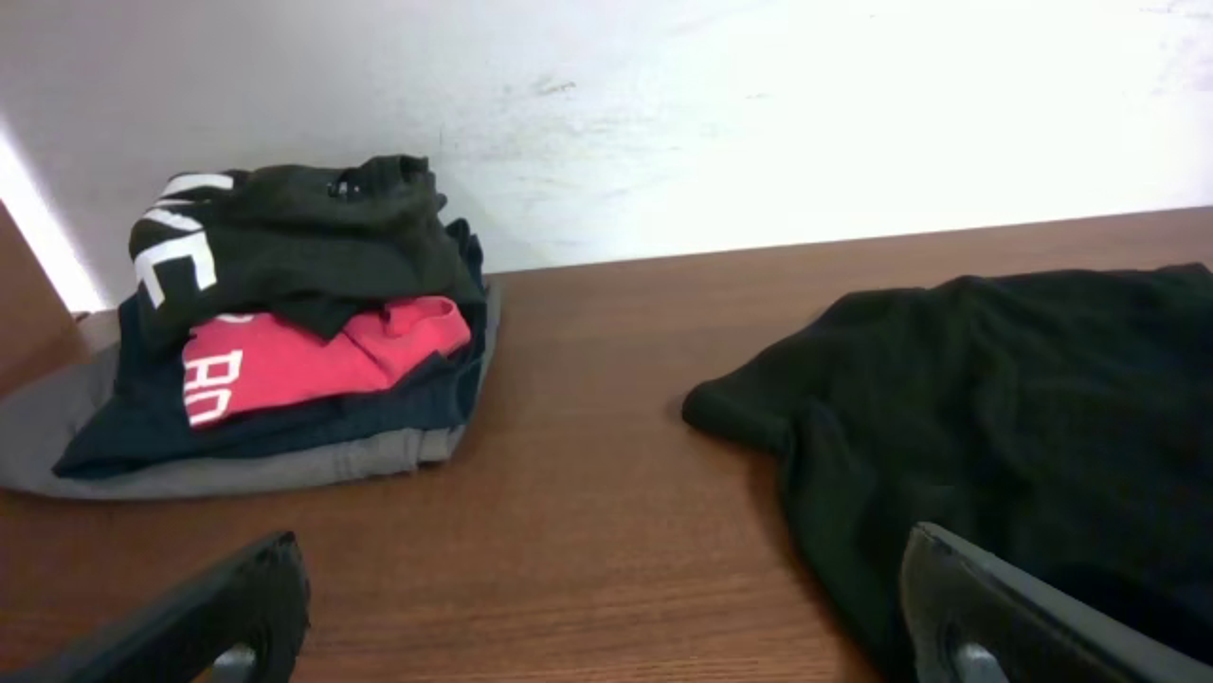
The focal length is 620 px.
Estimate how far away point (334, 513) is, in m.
0.349
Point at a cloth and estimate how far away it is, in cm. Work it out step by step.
Location: (258, 363)
Edge pixels: (187, 376), (463, 320)
Size in the image = √((463 − 187)² + (376 − 320)²) = 282 px
Actual size ≈ 15.9 cm
Depth = focal length × actual size ÷ size in the image = 620 × 15.9 ÷ 282 = 35.0 cm
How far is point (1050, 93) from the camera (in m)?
0.547
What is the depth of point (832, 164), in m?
0.577
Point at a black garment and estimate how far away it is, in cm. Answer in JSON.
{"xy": [323, 245], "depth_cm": 38.0}
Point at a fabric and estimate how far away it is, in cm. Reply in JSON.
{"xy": [141, 435], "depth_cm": 35.9}
